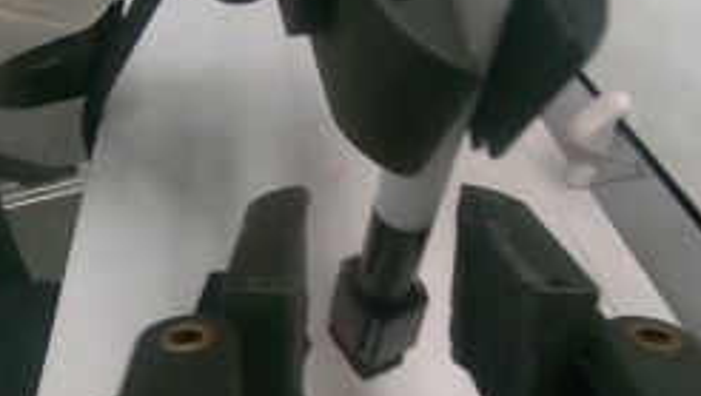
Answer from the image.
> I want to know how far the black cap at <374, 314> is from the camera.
11.9 centimetres from the camera.
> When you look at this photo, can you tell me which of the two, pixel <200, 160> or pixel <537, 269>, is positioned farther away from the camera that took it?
pixel <200, 160>
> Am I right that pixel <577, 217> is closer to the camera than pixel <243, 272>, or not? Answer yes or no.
No.
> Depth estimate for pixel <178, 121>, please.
31.9 centimetres from the camera.
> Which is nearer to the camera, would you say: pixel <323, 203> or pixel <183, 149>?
Should be pixel <323, 203>.
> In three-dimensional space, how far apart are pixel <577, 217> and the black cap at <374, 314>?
Around 14.1 centimetres.
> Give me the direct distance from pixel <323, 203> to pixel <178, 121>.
Just about 10.6 centimetres.
